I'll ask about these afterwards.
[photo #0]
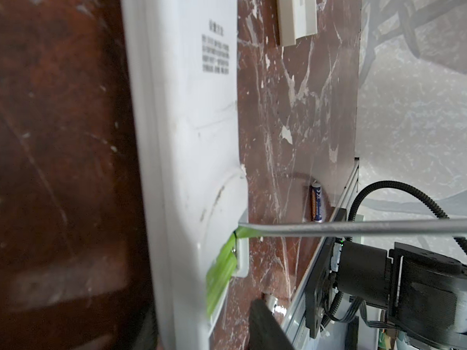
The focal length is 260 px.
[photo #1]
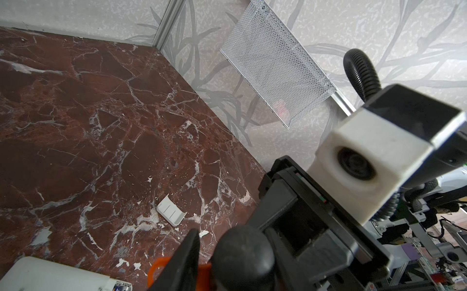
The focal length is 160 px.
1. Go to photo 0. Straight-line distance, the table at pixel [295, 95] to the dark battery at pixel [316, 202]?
119 millimetres
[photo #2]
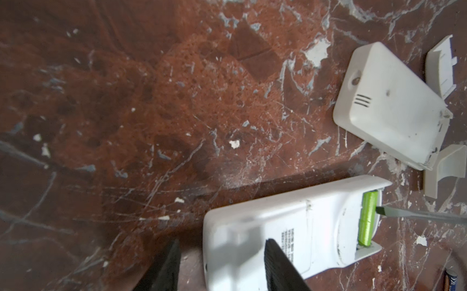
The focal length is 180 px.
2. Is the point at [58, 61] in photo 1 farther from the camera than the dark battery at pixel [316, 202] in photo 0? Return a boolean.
true
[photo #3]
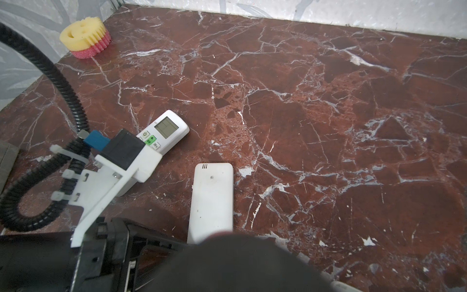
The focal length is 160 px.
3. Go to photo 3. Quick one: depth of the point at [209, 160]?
251 millimetres
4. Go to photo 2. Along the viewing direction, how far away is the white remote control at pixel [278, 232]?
105 millimetres
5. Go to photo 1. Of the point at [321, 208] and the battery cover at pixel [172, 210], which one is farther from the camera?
the battery cover at pixel [172, 210]
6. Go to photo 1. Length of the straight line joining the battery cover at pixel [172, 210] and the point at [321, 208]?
298 millimetres
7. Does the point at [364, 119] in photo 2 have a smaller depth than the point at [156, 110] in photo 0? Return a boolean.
false
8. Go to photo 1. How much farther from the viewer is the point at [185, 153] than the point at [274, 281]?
379 millimetres
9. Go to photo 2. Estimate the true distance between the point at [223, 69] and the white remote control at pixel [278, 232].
89 millimetres
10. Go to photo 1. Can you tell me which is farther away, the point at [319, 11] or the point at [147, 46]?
the point at [147, 46]
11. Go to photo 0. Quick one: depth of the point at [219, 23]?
88 millimetres
